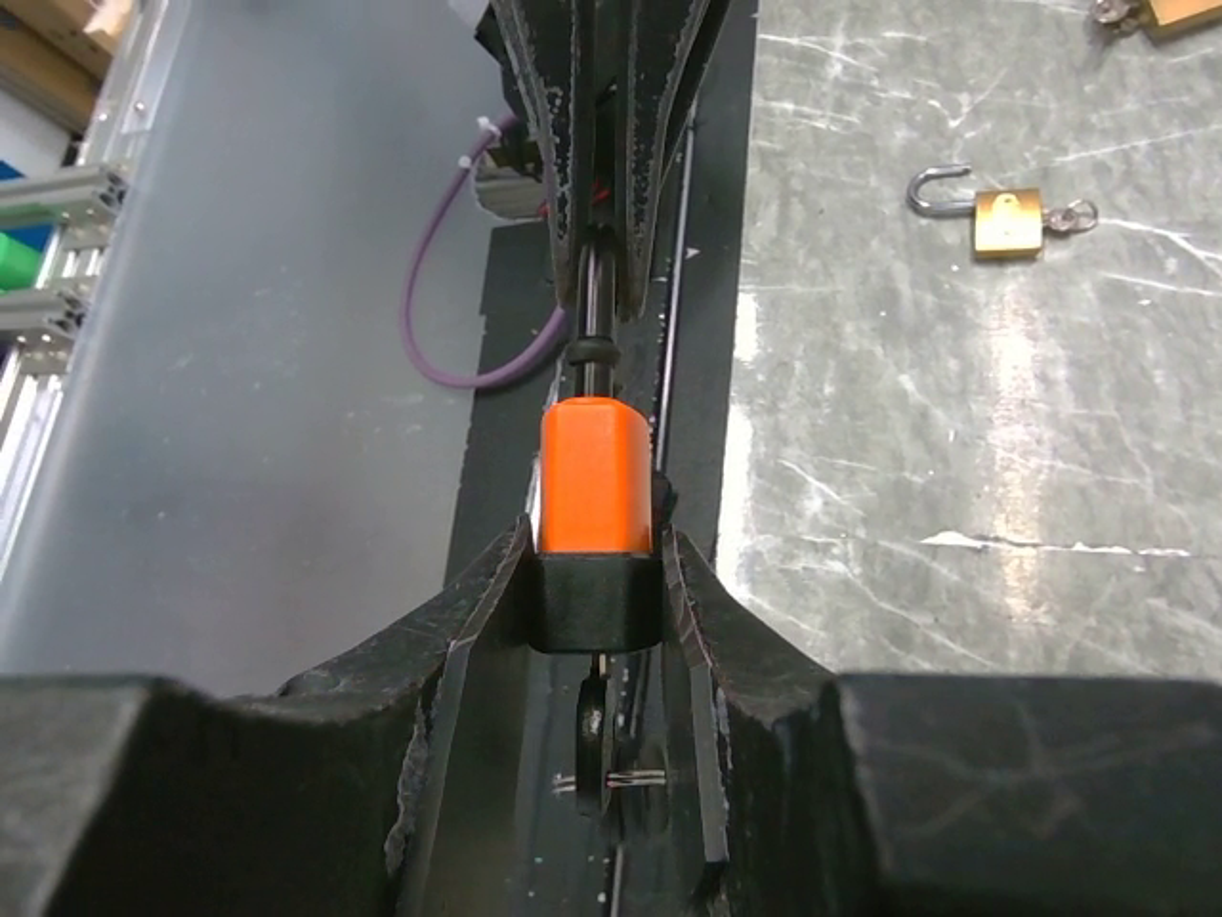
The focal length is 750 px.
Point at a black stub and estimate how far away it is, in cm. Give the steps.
Position in the image: (600, 602)
Opposite edges: (597, 554), (597, 652)
Size in pixels = 652 - 554 = 98 px
Real size ≈ 1.5 cm
Distance = focal length × real size / size in pixels = 750 × 1.5 / 98 = 11.5 cm
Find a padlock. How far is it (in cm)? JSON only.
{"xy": [1007, 218], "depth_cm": 39.0}
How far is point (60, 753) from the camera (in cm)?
3.2
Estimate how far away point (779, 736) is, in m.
0.042
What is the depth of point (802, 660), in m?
0.083
